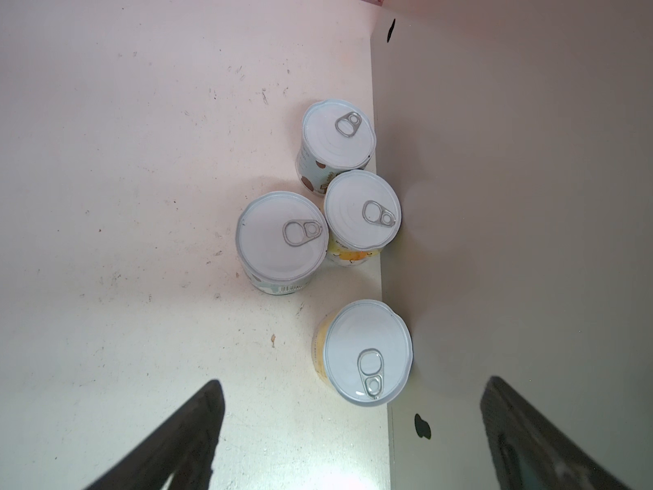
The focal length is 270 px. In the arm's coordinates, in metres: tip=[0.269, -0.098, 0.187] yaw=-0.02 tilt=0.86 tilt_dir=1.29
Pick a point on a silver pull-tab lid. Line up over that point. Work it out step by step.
Silver pull-tab lid: at (309, 227)
Going straight down, the gripper lands at: (292, 369)
Gap right in the picture ≈ 0.001 m
Gap up in the picture ≈ 0.106 m
Picture right, in the arm's axes = (cos(yaw), sin(yaw)) = (cos(-0.02), sin(-0.02)) = (1.000, -0.020)
Picture up, in the arm's axes = (-sin(yaw), cos(yaw)) = (0.020, 1.000)
Move = gap right · picture right + gap up · picture up = 0.001 · (1.000, -0.020) + 0.106 · (0.020, 1.000) = (0.003, 0.106) m
Goal = tip + move = (0.269, -0.098) + (0.003, 0.106) = (0.272, 0.008) m
Length of the move = √(0.003² + 0.106²) = 0.106 m
Lined up already (within 0.02 m)? 0.106 ≥ 0.02, so no
